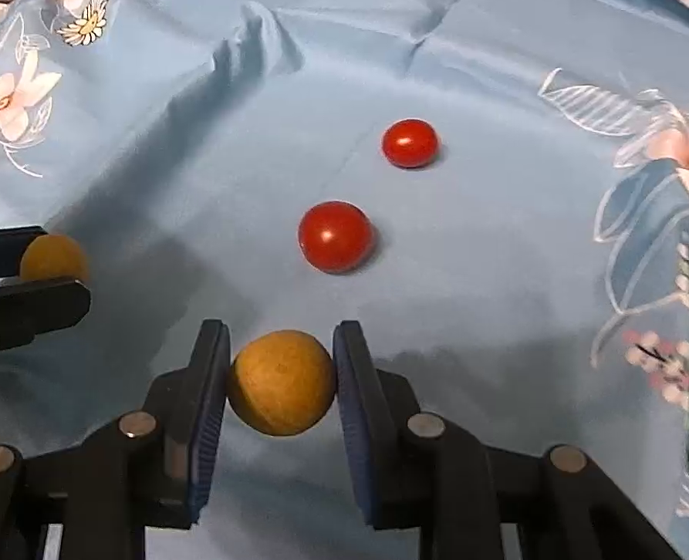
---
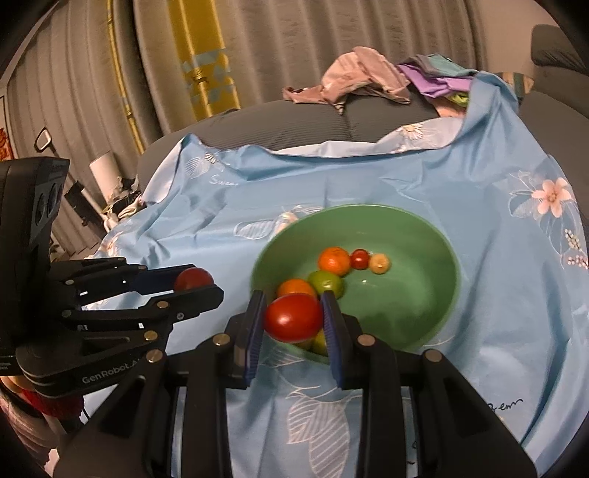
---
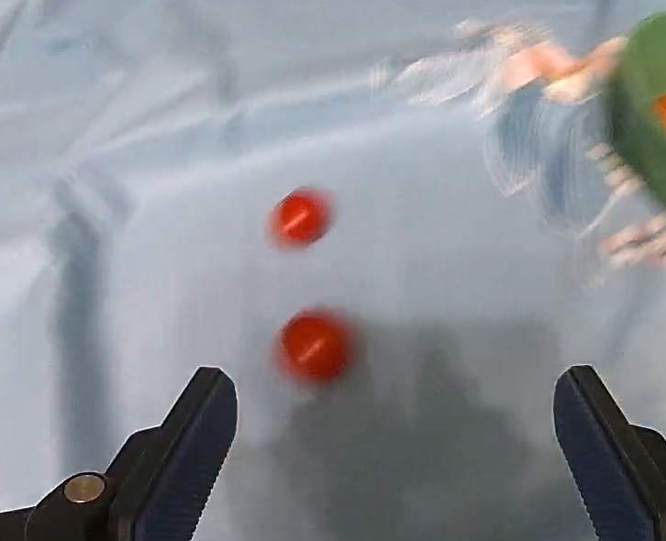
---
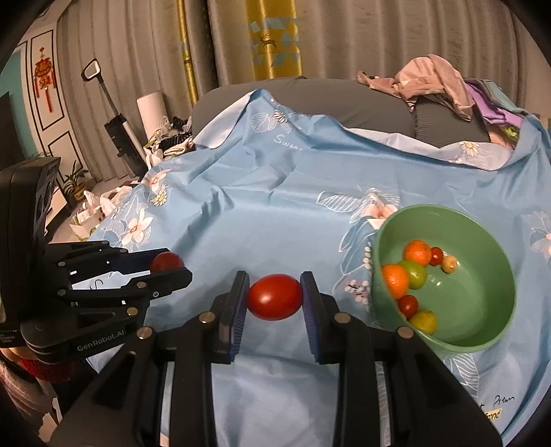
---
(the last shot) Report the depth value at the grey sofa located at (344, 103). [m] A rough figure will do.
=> That's 0.51 metres.
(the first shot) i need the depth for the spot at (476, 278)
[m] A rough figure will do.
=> The camera is 0.21 metres from the spot at (476, 278).
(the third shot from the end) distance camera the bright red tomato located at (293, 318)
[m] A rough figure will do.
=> The camera is 0.10 metres from the bright red tomato located at (293, 318).
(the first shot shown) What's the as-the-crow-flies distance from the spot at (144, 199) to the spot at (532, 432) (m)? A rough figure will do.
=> Estimated: 0.21 metres.
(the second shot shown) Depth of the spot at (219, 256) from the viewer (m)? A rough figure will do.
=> Maybe 0.38 metres.
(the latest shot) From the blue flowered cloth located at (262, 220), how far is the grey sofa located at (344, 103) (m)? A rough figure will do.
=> Looks like 0.43 metres.
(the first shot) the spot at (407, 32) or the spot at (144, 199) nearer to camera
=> Closer: the spot at (144, 199)
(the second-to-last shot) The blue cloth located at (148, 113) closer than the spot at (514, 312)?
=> Nope.
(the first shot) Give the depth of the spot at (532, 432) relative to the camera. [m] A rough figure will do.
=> The spot at (532, 432) sits about 0.17 metres away.
